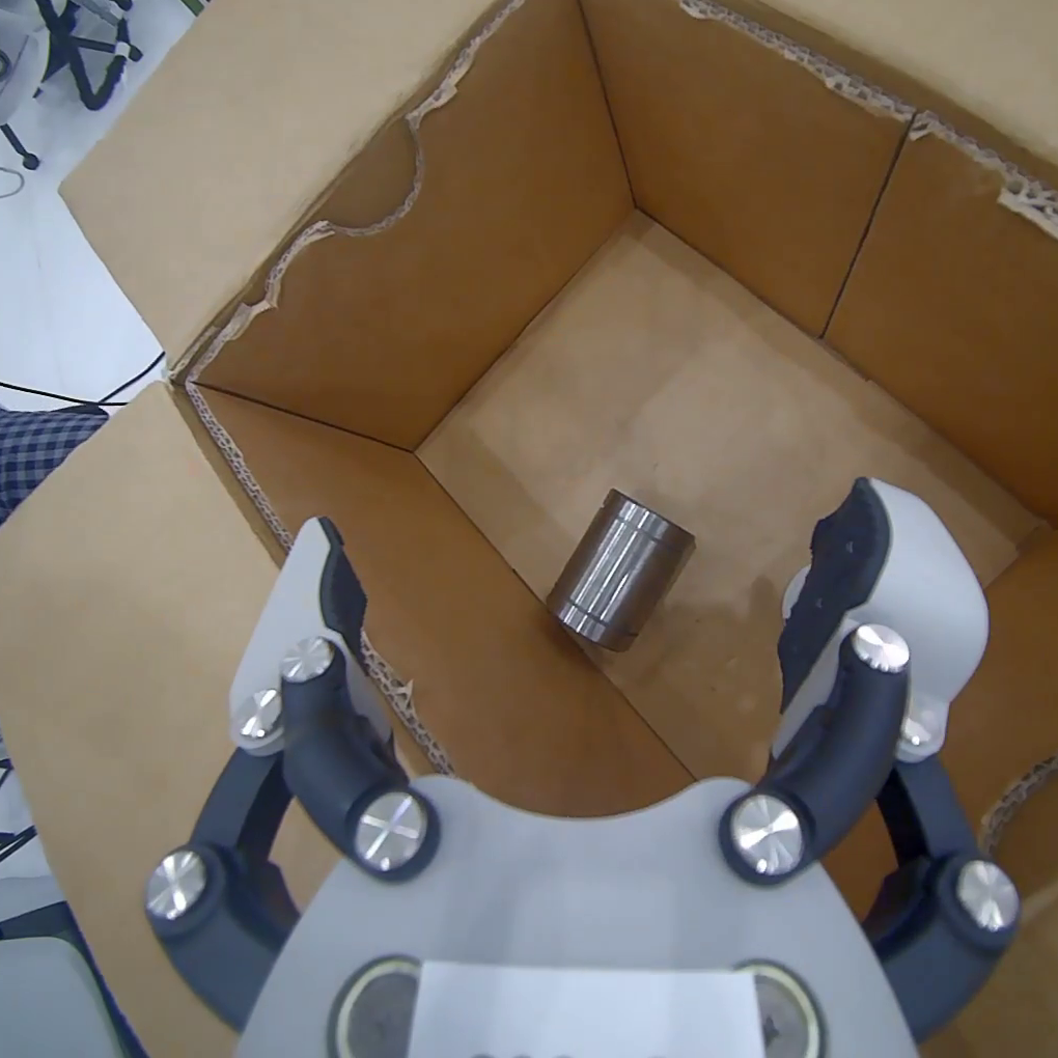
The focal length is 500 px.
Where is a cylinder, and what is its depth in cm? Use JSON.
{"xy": [633, 554], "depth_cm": 22.5}
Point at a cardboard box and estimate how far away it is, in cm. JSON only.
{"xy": [467, 253], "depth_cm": 25.0}
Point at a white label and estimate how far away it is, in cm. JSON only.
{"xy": [467, 1010], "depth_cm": 4.3}
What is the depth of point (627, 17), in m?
0.17
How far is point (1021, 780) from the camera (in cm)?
12.9
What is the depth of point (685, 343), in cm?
29.3
